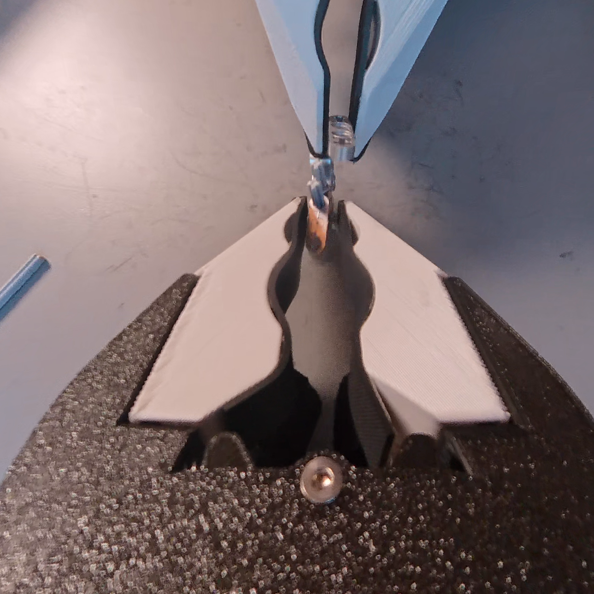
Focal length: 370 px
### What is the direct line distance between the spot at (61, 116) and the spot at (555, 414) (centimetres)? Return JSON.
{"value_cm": 21.4}

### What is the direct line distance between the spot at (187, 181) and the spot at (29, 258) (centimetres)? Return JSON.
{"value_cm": 7.0}

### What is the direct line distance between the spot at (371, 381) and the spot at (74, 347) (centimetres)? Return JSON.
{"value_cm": 13.0}

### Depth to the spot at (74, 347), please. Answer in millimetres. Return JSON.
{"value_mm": 156}

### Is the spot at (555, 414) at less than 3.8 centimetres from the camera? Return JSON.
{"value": false}

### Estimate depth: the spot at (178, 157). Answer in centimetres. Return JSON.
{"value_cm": 16.7}

